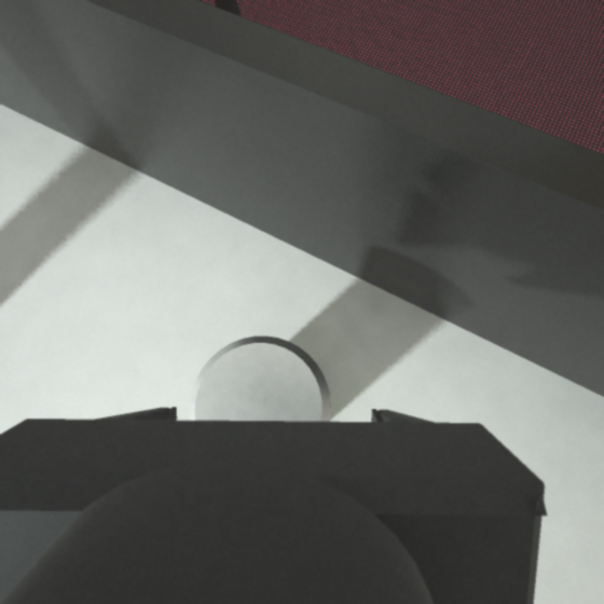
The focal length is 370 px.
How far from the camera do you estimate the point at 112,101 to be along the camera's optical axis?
0.233m

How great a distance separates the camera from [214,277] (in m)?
0.312

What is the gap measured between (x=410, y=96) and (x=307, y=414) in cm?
13.5

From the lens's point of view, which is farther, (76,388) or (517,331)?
(76,388)

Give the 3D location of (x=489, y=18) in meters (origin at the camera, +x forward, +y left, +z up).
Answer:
(1.400, -0.712, 1.078)

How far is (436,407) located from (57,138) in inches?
16.49

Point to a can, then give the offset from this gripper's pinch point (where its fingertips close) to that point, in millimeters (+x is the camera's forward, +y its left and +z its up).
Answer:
(261, 384), offset (32, 8, 4)

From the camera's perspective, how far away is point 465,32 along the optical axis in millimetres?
1390

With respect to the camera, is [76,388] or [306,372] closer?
[306,372]

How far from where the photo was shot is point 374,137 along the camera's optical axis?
0.472 feet

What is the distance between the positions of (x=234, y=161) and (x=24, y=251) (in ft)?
0.769

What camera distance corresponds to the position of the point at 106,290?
0.314m

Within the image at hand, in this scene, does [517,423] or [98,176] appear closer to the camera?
[517,423]

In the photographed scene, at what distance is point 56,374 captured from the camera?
299 millimetres

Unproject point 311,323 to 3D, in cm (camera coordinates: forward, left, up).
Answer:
(29.8, -0.7, -1.7)

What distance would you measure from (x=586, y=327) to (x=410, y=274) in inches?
3.88

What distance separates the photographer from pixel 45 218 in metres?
0.334

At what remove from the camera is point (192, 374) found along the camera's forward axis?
0.293m
